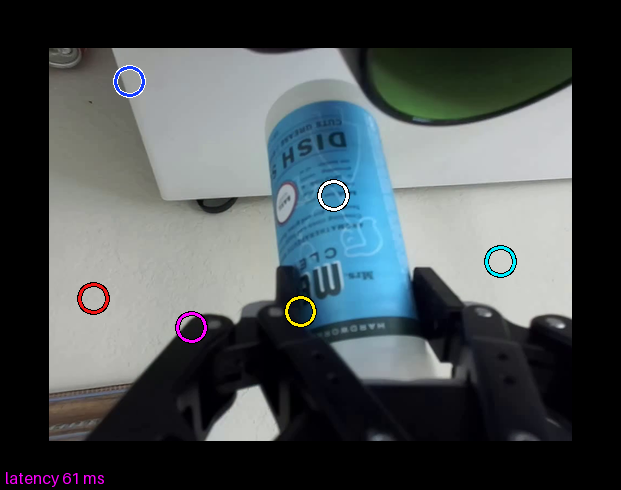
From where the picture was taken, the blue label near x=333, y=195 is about 16.4 centimetres away.
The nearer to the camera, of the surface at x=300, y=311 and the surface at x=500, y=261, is the surface at x=300, y=311.
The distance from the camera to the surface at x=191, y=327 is 11.3 centimetres.
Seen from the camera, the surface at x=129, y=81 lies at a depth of 25.0 centimetres.
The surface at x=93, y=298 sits 36.6 centimetres from the camera.
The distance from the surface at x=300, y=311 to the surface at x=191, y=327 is 5.1 centimetres.
